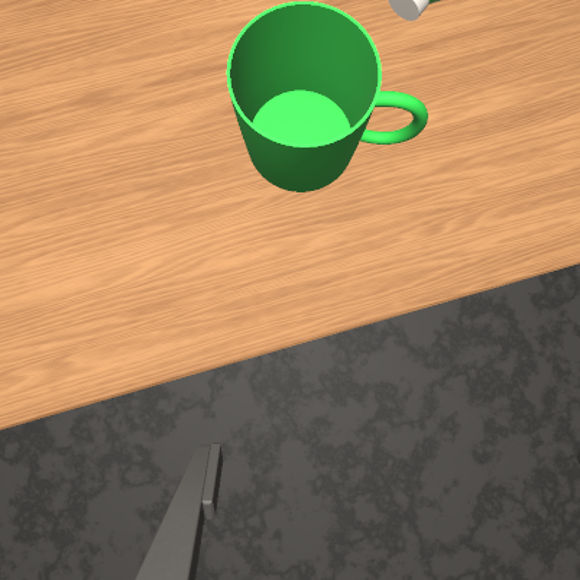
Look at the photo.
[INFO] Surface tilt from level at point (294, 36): 88 degrees
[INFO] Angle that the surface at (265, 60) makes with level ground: 88 degrees
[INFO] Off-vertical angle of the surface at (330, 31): 1 degree
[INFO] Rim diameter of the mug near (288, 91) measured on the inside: 3.6 inches
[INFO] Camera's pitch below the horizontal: 85 degrees
